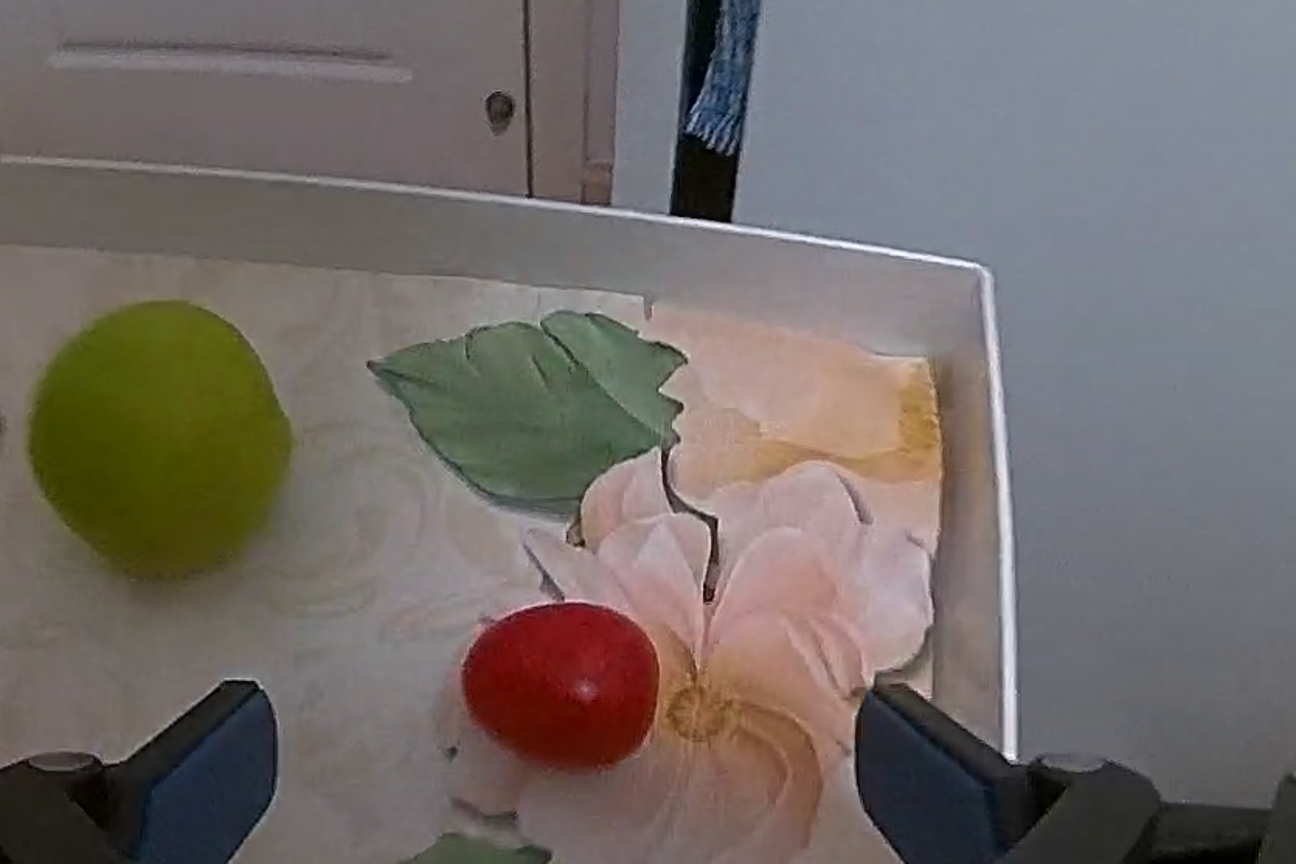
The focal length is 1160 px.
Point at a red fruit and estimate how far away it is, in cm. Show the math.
Position in the image: (562, 681)
Edge pixels: (463, 684), (657, 684)
Size in pixels = 657 - 463 = 194 px
Physical size ≈ 3.5 cm
Distance from the camera = focal length · physical size / size in pixels = 1160 · 3.5 / 194 = 20.9 cm
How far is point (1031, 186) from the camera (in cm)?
30.8
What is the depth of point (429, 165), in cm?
138.0
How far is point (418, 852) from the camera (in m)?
0.199
